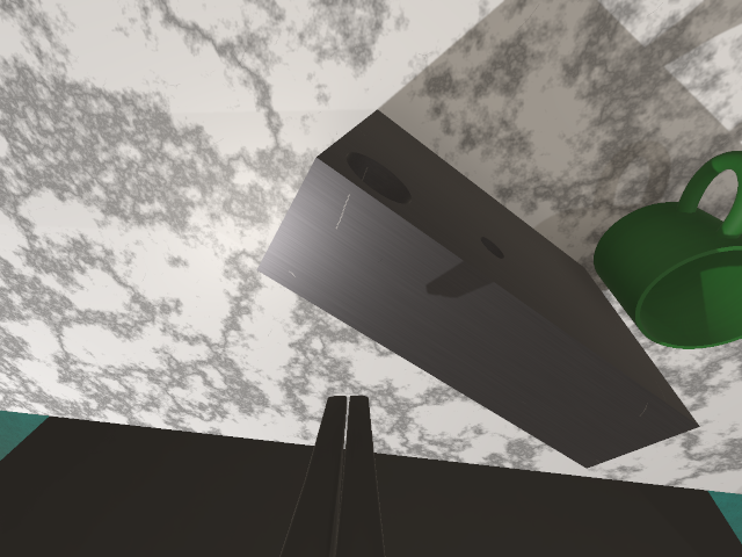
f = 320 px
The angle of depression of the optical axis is 55°.
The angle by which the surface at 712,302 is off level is 90°.
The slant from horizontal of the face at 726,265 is 90°.
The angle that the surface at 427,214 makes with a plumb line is 0°.
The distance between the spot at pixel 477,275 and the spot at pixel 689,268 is 24 cm.
